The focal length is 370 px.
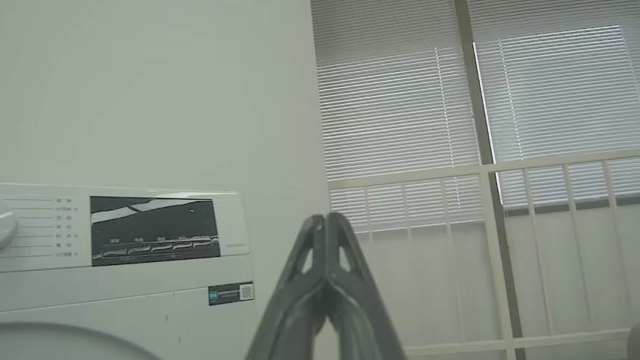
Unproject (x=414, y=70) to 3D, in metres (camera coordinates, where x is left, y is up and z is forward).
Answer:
(-0.458, 0.534, 1.789)

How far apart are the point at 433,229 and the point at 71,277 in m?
1.792

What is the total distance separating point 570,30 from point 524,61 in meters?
0.280

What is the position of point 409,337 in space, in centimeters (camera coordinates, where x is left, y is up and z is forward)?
(-48.1, -84.8, 189.1)

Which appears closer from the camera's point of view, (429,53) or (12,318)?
(12,318)

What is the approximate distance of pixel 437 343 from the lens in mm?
1870

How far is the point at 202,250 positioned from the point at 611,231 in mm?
2134

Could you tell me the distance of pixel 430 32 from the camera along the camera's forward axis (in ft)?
5.931

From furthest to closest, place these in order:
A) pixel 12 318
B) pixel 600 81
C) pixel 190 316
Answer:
pixel 600 81 → pixel 190 316 → pixel 12 318

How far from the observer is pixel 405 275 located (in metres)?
1.954

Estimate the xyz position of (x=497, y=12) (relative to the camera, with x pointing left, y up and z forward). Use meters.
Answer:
(-0.871, 0.822, 1.788)

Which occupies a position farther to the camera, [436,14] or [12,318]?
[436,14]

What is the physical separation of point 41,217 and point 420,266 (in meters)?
1.813

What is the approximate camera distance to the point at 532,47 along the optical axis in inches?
68.84

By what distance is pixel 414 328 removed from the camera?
1.901 m

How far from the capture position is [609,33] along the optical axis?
1709 mm

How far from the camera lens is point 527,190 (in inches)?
75.19

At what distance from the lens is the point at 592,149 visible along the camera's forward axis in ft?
6.110

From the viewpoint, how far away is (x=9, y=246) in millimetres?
384

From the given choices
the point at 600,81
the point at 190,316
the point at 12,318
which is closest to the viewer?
the point at 12,318

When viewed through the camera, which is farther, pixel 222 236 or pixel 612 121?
pixel 612 121

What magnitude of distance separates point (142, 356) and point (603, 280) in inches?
85.59

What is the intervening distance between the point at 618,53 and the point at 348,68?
1320 mm
